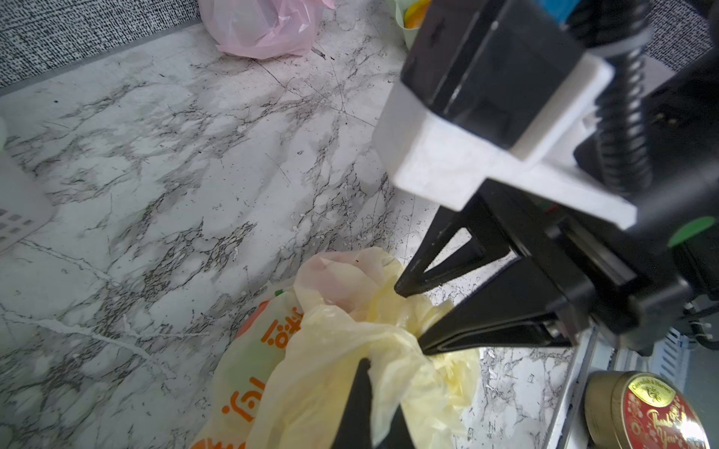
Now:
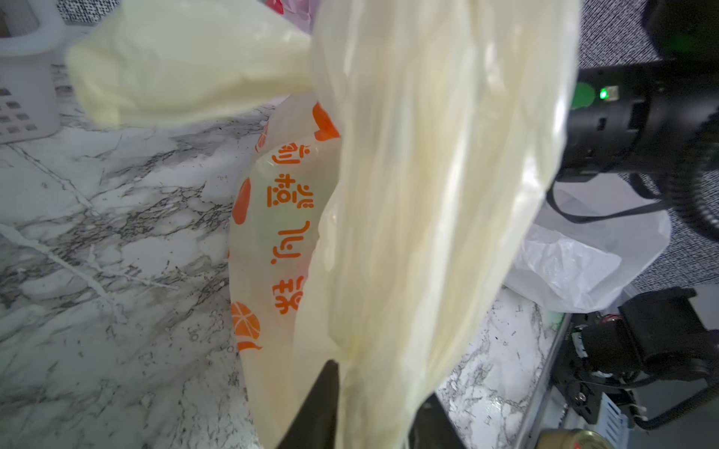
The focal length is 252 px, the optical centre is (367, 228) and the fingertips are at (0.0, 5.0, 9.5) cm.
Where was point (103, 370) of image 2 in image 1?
[171, 422]
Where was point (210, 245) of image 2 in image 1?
[225, 282]
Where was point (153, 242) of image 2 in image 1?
[174, 296]
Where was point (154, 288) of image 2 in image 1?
[188, 339]
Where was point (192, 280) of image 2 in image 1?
[219, 321]
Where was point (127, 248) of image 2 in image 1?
[154, 308]
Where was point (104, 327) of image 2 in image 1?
[159, 385]
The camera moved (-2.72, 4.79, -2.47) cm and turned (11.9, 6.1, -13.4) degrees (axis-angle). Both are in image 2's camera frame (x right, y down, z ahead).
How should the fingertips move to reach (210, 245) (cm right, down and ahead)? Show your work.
Match in image 1: (225, 282)
Lens distortion: small
With the camera's turn undone = (225, 282) rotated by (-11.9, -6.1, 13.4) degrees = (161, 302)
Disparity in y = 302 − 245 = 57 px
Pixels from centre = 302 − 228 = 74 px
Depth = (focal length × move down − pixels from centre × move ahead) ÷ disparity = (252 × 4.79 − 74 × (-2.47)) ÷ 57 = (1207.08 − (-182.78)) ÷ 57 = 1389.86 ÷ 57 = 24.4 cm
Right of the camera ≈ -15.3 cm
Down from the camera ≈ 1.5 cm
Offset = (right, down, depth) − fingertips = (-15.3, 1.5, 24.4) − (0.0, 5.0, 9.5) = (-15.3, -3.5, 14.9) cm
Between the fingers? no
